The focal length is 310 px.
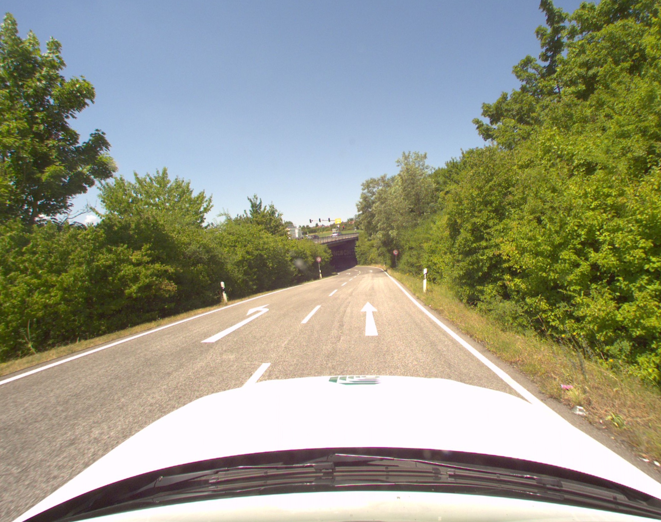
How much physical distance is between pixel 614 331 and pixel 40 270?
11.6m

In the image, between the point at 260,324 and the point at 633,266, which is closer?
the point at 633,266

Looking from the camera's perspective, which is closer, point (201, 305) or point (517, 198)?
point (517, 198)

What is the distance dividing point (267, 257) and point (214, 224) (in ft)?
12.7

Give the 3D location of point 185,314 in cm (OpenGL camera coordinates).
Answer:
(-459, -168, -1038)

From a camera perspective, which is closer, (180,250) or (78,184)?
(78,184)

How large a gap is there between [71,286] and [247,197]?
86.7ft

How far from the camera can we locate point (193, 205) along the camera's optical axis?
59.5ft

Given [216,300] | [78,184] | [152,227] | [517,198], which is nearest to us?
[517,198]

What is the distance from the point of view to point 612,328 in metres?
5.08

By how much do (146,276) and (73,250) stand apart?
5.92ft

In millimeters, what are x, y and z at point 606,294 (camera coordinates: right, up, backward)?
(4418, -529, -4705)

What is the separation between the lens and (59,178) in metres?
8.91

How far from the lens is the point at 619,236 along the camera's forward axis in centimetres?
424

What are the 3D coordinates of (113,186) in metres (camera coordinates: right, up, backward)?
(-11.68, 3.98, -17.72)

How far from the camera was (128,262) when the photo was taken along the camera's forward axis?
9.62 metres

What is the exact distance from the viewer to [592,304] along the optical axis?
14.6 ft

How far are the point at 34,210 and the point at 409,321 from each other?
11628 millimetres

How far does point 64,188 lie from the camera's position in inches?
378

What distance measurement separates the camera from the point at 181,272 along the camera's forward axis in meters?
11.1

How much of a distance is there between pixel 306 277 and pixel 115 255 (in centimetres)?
2570

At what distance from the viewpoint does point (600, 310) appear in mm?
4340

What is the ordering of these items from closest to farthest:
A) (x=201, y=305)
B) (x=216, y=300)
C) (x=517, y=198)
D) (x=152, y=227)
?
(x=517, y=198)
(x=152, y=227)
(x=201, y=305)
(x=216, y=300)
